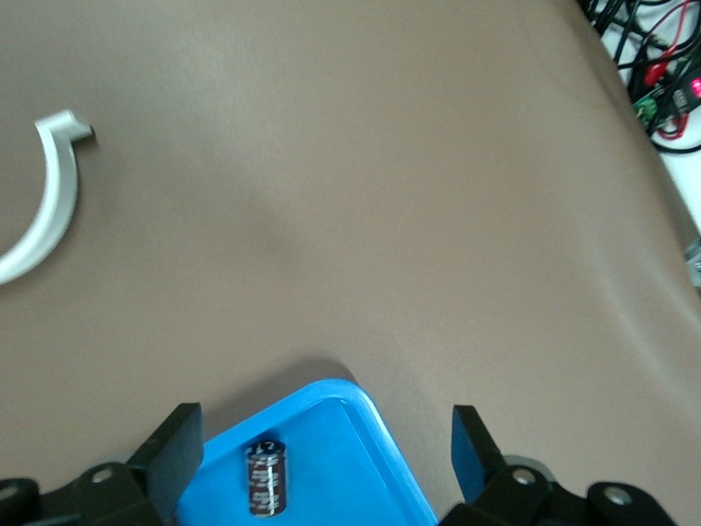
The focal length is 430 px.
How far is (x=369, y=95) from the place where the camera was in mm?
343

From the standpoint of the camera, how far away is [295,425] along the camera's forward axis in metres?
0.333

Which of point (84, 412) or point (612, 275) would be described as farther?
point (612, 275)

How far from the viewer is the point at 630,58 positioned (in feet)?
1.237

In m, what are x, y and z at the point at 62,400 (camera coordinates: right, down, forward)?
(-0.217, 0.099, 0.313)

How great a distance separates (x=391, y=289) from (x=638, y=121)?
269 mm

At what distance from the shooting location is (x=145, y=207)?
320 mm

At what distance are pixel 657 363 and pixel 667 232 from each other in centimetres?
11.8

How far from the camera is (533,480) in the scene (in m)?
0.102

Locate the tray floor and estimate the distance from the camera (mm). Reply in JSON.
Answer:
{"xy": [351, 466], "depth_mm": 340}

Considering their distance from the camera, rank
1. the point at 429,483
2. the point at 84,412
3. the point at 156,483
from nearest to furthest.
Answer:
the point at 156,483 → the point at 84,412 → the point at 429,483

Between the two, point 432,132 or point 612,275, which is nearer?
point 432,132

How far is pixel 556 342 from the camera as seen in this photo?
1.201 ft

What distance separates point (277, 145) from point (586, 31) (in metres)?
0.287

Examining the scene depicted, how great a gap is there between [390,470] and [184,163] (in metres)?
0.280

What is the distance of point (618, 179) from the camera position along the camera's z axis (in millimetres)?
372

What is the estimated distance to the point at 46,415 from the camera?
1.023 feet

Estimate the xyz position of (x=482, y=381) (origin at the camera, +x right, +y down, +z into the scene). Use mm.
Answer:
(108, 96, 357)
